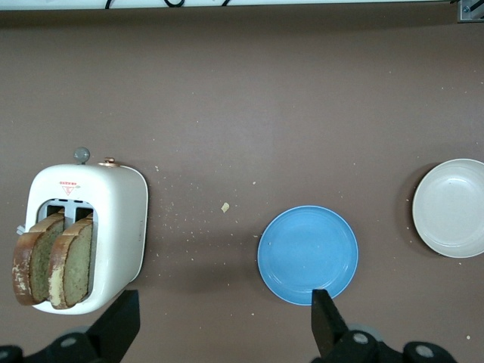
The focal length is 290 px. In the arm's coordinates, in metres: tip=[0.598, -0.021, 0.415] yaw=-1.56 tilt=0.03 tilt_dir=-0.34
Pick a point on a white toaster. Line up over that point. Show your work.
White toaster: pixel (118, 219)
Spot straight below the gripper: (237, 203)
Offset right in the image ~ -0.179 m
Offset up in the image ~ -0.004 m
Image right, in the arm's axes = (cos(yaw), sin(yaw)) = (cos(-1.56), sin(-1.56)) = (0.011, -1.000)
Image up, in the arm's axes = (-sin(yaw), cos(yaw)) = (1.000, 0.011)
Move = offset right * image right + offset up * image up = -0.179 * (0.011, -1.000) + (-0.004) * (1.000, 0.011) = (-0.006, 0.179) m
Target = tip + move = (0.598, -0.021) + (-0.006, 0.179) = (0.592, 0.158) m
Length of the move = sqrt((-0.006)**2 + 0.179**2) = 0.179 m
Already lined up (within 0.02 m)? 0.179 >= 0.02, so no
